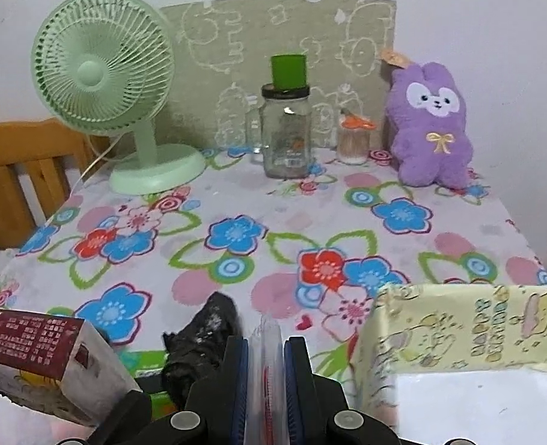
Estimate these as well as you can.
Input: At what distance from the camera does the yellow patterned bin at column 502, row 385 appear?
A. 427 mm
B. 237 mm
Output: B. 237 mm
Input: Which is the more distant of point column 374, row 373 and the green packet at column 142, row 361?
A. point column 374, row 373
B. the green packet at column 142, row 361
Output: B. the green packet at column 142, row 361
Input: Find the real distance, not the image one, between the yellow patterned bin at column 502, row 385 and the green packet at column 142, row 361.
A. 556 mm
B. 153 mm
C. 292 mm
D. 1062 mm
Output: C. 292 mm
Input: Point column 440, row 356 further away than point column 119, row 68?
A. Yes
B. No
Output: B. No
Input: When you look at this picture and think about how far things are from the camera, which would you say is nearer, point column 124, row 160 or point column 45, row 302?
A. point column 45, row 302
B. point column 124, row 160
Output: A. point column 45, row 302
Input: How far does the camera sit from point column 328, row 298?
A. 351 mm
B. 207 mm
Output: A. 351 mm
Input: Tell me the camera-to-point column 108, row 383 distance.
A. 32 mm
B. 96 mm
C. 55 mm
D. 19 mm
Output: B. 96 mm
